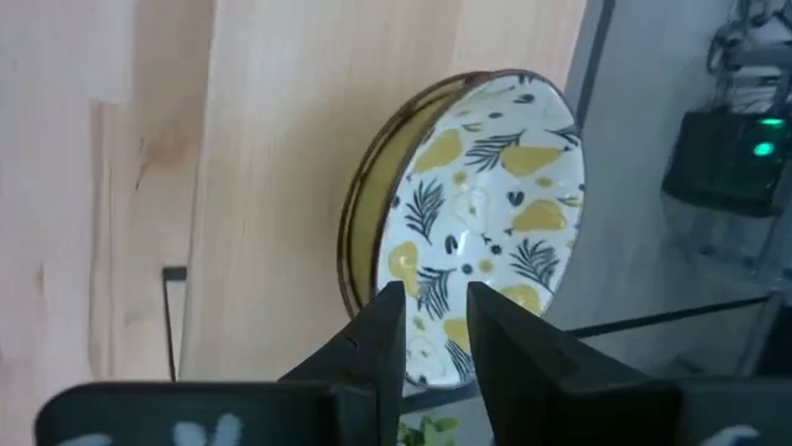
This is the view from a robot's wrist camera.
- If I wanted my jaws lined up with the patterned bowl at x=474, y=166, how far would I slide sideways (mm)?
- 23 mm right
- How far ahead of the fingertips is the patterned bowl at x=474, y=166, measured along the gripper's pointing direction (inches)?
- 3.1 in
